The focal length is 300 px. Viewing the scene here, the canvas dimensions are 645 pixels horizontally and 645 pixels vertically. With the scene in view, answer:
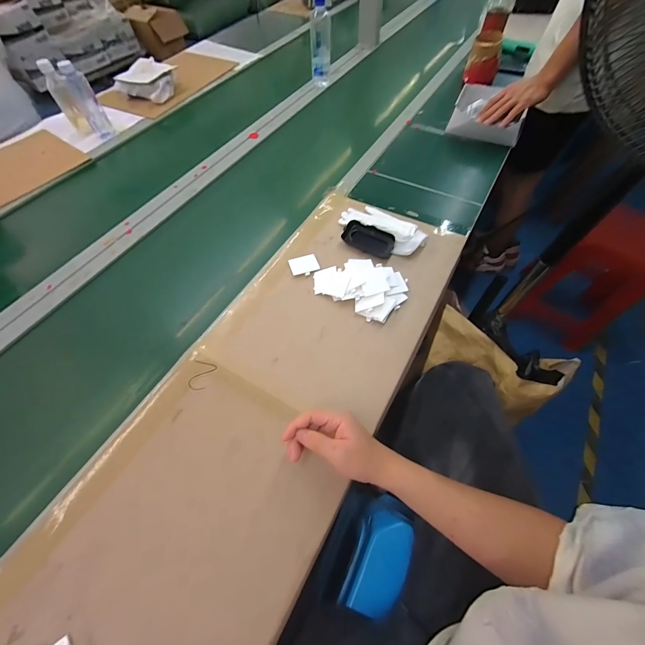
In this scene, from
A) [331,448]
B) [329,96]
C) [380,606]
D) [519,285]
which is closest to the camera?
[331,448]

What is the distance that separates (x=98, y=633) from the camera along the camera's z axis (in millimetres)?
333

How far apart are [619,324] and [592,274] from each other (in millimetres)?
235

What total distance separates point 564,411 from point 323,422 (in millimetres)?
1312

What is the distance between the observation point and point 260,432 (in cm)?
44.2

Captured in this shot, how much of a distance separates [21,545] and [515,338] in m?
1.554

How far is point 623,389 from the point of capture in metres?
1.276

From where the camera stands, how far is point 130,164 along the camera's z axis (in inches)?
38.09

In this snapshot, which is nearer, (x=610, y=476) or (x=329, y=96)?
(x=329, y=96)

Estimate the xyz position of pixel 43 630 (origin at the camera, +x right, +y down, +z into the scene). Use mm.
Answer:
(-317, 349, 335)

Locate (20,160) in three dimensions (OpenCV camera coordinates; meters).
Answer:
(-0.927, -0.498, 0.906)

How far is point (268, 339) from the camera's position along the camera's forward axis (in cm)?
53.2

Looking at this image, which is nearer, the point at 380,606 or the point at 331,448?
the point at 331,448

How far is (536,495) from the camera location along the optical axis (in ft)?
1.551

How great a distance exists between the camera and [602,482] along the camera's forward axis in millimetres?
1357

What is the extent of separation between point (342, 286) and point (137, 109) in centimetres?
102.4

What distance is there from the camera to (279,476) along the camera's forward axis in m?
0.418

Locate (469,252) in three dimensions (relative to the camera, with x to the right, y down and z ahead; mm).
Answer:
(734, -348, 1472)

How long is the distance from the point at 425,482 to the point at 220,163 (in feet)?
2.930

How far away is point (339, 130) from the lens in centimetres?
125.5

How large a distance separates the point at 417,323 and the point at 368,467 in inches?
10.50

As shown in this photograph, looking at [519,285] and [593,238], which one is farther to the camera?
[593,238]

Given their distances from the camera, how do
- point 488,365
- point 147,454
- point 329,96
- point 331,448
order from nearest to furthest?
1. point 331,448
2. point 147,454
3. point 488,365
4. point 329,96
